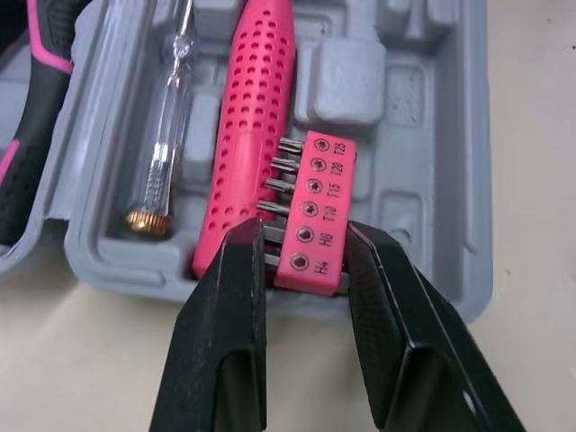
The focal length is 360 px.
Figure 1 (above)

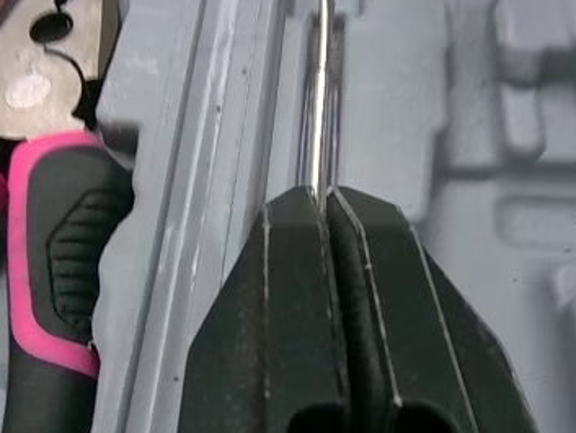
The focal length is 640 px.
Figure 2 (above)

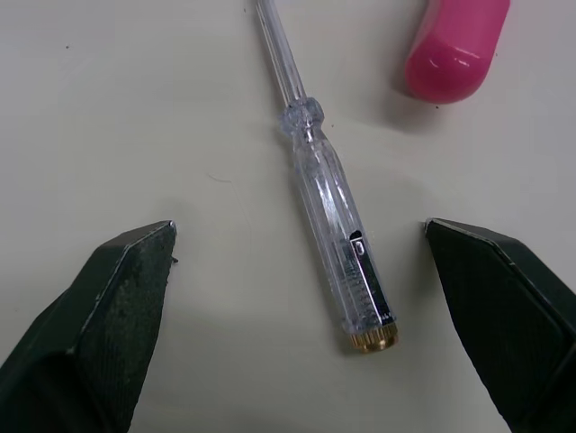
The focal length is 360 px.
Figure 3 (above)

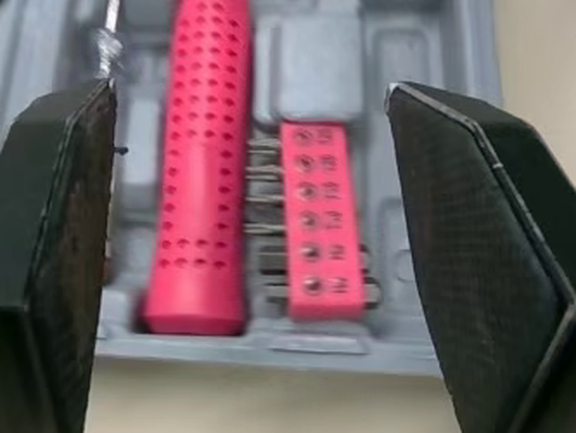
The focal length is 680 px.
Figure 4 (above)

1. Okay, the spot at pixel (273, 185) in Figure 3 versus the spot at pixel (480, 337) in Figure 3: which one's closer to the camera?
the spot at pixel (480, 337) in Figure 3
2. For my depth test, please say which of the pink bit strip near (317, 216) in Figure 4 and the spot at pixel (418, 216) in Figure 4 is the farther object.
the pink bit strip near (317, 216) in Figure 4
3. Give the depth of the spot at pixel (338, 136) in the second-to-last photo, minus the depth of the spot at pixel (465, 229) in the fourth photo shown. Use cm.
3.0 cm
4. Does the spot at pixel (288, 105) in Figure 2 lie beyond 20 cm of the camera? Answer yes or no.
no
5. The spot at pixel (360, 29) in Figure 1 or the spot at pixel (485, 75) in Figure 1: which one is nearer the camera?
the spot at pixel (485, 75) in Figure 1
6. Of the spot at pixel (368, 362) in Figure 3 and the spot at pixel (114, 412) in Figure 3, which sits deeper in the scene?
the spot at pixel (368, 362) in Figure 3
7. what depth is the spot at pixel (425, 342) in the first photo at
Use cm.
approximately 5.8 cm
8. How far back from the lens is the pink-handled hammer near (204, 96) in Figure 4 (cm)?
approximately 16.9 cm
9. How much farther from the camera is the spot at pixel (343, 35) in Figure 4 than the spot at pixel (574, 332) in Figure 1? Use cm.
6.2 cm
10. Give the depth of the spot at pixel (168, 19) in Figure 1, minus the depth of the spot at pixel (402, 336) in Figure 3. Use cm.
2.0 cm
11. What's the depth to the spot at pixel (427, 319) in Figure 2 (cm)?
approximately 6.4 cm
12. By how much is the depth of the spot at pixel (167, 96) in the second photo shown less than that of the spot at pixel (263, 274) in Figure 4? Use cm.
5.2 cm
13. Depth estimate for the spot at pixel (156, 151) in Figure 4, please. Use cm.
approximately 17.8 cm
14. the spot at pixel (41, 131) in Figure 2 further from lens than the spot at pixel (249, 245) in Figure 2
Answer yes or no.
yes
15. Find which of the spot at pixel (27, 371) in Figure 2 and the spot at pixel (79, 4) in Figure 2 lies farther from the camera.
the spot at pixel (79, 4) in Figure 2
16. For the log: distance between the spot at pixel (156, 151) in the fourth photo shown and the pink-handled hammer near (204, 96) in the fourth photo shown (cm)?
approximately 2.1 cm
